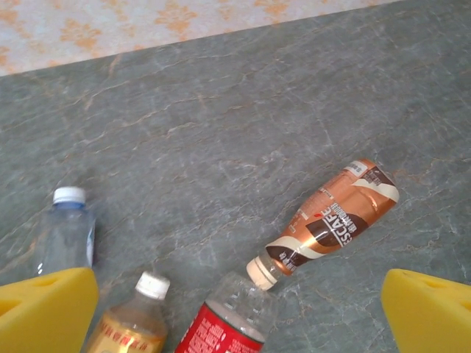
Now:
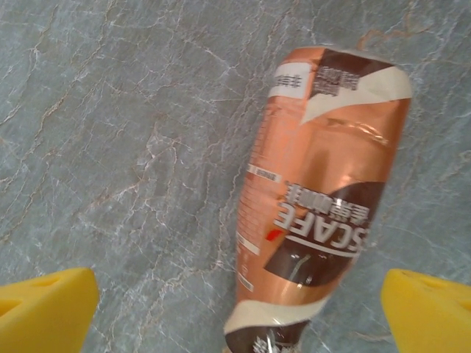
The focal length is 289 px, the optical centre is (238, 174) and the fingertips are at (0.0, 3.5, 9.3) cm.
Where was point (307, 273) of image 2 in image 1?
[322, 237]
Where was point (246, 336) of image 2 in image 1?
[278, 249]
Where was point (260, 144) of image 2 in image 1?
[331, 182]
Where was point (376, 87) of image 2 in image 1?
[385, 189]
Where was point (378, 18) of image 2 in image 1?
[409, 167]
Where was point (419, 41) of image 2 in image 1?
[420, 188]
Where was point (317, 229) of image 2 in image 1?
[335, 222]
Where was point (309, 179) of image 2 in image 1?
[343, 204]
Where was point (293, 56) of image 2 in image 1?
[362, 160]
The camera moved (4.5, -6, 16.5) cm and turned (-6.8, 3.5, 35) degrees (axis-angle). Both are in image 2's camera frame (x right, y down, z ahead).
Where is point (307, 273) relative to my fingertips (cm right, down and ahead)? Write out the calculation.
In image 1: (322, 237)
Lens distortion: small
Corrected for the turn = (322, 237) rotated by (6.8, -3.5, -35) degrees = (314, 151)
Shift in y = 151 − 273 = -122 px
Pixels from centre = 151 − 174 = -23 px
Depth = (focal length × move down − pixels from centre × move ahead) ÷ shift = (289 × (-6) − (-23) × 16.5) ÷ (-122) = (-1734 − (-379.5)) ÷ (-122) = -1354.5 ÷ (-122) = 11.1 cm
Right of the camera = (x − centre x) × depth ÷ focal length = (307 − 238) × 11.1 ÷ 289 = 2.7 cm
Down from the camera = (y − centre y) × depth ÷ focal length = (273 − 174) × 11.1 ÷ 289 = 3.8 cm
Offset = (right, down, depth) − fingertips = (2.7, 3.8, 11.1) − (0.0, 3.5, 9.3) = (2.7, 0.3, 1.8) cm
Would the fingertips close on that exact spot? maybe
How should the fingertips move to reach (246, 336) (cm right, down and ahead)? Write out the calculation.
In image 1: (278, 249)
Lens distortion: small
Corrected for the turn = (278, 249) rotated by (6.8, -3.5, -35) degrees = (285, 185)
Shift in y = 185 − 336 = -151 px
Pixels from centre = 185 − 174 = 11 px
Depth = (focal length × move down − pixels from centre × move ahead) ÷ shift = (289 × (-6) − 11 × 16.5) ÷ (-151) = (-1734 − 181.5) ÷ (-151) = -1915.5 ÷ (-151) = 12.7 cm
Right of the camera = (x − centre x) × depth ÷ focal length = (246 − 238) × 12.7 ÷ 289 = 0.4 cm
Down from the camera = (y − centre y) × depth ÷ focal length = (336 − 174) × 12.7 ÷ 289 = 7.1 cm
Offset = (right, down, depth) − fingertips = (0.4, 7.1, 12.7) − (0.0, 3.5, 9.3) = (0.4, 3.6, 3.4) cm
Would the fingertips close on that exact spot? no
